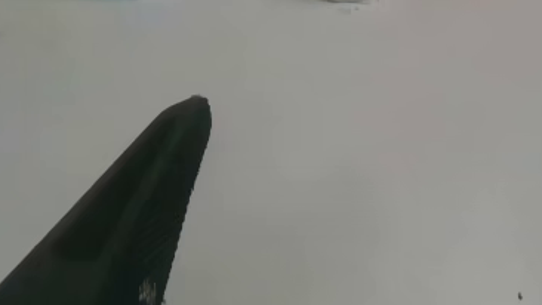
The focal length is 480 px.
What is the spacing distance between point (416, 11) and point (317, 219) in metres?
0.263

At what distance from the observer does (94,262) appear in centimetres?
7.7

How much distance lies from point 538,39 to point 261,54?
0.798 feet

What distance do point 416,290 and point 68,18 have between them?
393mm

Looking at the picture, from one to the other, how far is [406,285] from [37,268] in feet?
0.648

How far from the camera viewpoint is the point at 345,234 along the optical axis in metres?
0.264

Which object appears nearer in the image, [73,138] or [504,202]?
[504,202]

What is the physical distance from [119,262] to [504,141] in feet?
0.954

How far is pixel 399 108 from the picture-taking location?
33.8 cm

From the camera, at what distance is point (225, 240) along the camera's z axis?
0.269 m

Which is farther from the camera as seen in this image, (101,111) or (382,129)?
(101,111)

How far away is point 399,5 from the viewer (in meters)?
0.448

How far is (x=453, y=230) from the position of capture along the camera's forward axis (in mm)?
258

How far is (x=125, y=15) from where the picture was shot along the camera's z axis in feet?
1.515

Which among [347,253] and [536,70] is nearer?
[347,253]

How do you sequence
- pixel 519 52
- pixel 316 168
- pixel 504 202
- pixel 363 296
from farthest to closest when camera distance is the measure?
pixel 519 52
pixel 316 168
pixel 504 202
pixel 363 296

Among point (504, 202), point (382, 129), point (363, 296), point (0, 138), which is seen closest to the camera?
point (363, 296)

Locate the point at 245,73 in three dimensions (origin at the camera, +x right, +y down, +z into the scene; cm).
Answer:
(-1.8, -6.2, 38.2)

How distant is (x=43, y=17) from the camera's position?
47.0 centimetres

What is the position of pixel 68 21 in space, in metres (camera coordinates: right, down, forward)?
(-0.178, -0.118, 0.461)

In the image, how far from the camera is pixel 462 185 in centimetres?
28.0

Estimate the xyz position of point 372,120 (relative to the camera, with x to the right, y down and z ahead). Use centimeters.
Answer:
(7.2, -2.2, 33.1)

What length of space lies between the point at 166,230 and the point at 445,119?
0.899 feet
